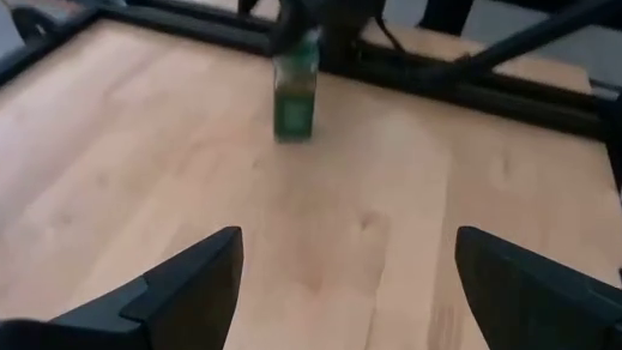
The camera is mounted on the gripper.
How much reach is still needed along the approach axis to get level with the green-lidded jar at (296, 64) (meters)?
The green-lidded jar at (296, 64) is 0.290 m ahead.
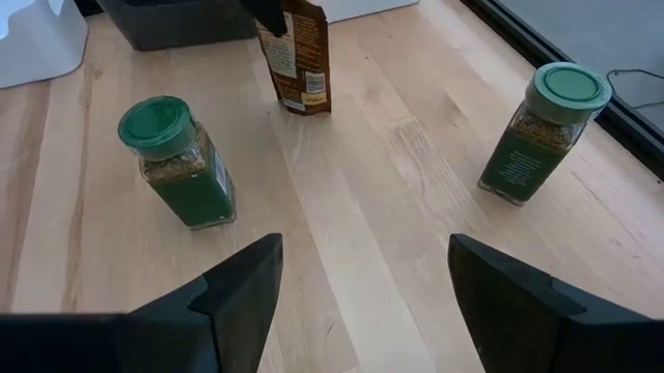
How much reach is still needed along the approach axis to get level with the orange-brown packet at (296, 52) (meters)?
The orange-brown packet at (296, 52) is 0.223 m ahead.
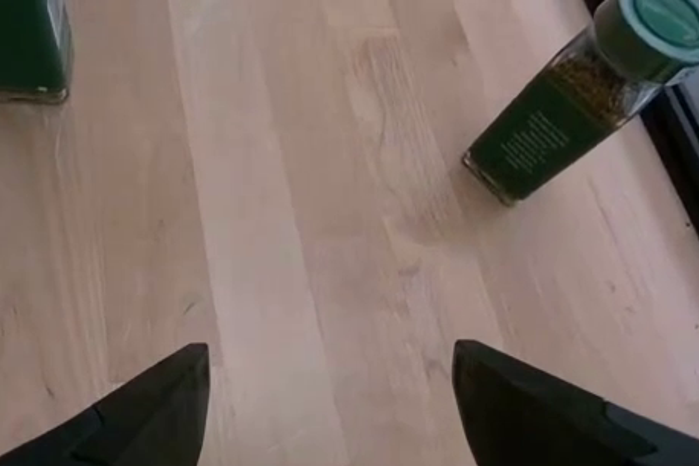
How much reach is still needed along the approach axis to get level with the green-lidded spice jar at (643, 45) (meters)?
The green-lidded spice jar at (643, 45) is 0.106 m ahead.
